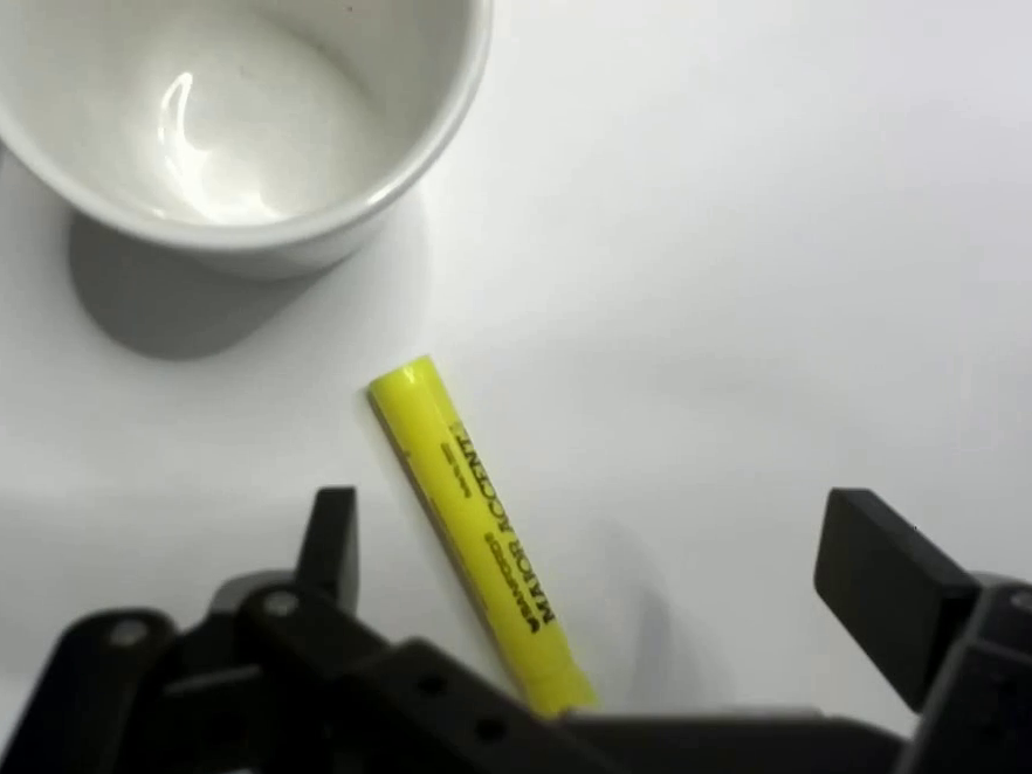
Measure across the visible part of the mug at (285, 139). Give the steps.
Actual size ≈ 7.7 cm
Edge pixels: (0, 139), (451, 139)
Size in the image = 451 - 0 = 451 px
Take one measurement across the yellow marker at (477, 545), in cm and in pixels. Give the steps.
Actual size ≈ 1.9 cm
Edge pixels: (450, 559), (512, 529)
Size in the image = sqrt((512 - 450)^2 + (559 - 529)^2) = 69 px
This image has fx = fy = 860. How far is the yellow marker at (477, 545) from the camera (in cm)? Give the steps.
Depth = focal length * actual size / size in the image = 860 * 1.9 / 69 = 23.7 cm
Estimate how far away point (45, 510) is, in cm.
23.0
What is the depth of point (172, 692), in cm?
10.5
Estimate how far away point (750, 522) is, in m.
0.25
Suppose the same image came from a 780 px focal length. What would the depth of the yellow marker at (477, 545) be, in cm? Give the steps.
Depth = focal length * actual size / size in the image = 780 * 1.9 / 69 = 21.5 cm
